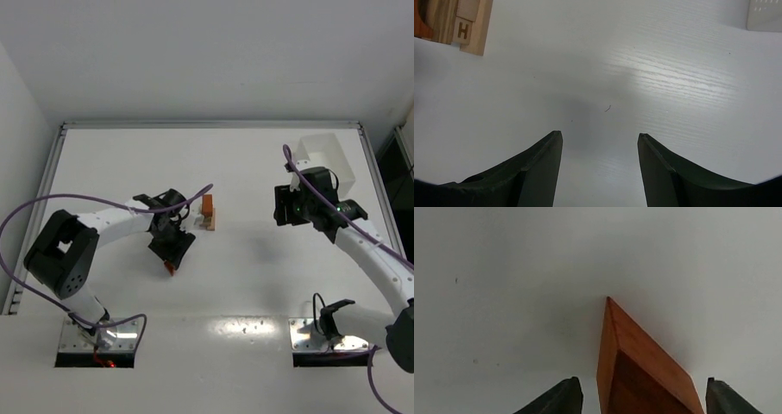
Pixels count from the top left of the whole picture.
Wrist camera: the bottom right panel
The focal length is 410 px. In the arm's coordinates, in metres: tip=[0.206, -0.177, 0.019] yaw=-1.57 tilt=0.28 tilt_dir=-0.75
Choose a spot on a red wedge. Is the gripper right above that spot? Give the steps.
Red wedge: at (641, 390)
Where the gripper would land: (641, 389)
Error right in the picture ≈ -0.001 m
Error up in the picture ≈ 0.008 m
Picture right, in the arm's axes = (cos(yaw), sin(yaw)) = (cos(-1.57), sin(-1.57)) = (0.001, -1.000)
Picture up, in the arm's axes = (-sin(yaw), cos(yaw)) = (1.000, 0.001)
Move = error right · picture right + error up · picture up = -0.001 · (0.001, -1.000) + 0.008 · (1.000, 0.001) = (0.008, 0.001) m
New position = tip + move = (0.206, -0.177) + (0.008, 0.001) = (0.214, -0.176) m
Length of the move = √(0.008² + 0.001²) = 0.008 m
Lined up (within 0.02 m)? 0.008 < 0.02, so yes
